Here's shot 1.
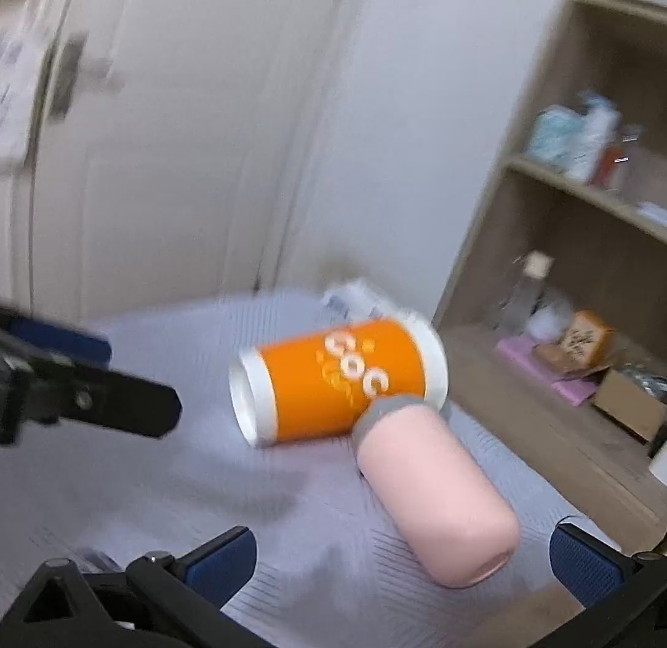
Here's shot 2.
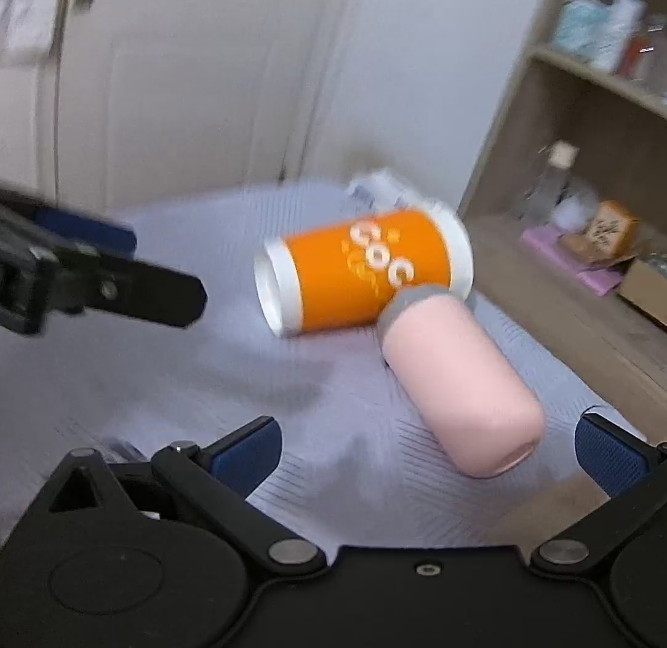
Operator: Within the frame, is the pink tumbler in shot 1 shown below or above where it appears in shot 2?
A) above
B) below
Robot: B
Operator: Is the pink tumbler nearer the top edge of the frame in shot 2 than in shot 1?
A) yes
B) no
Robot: A
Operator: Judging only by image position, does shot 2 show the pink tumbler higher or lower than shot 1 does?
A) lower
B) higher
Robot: B
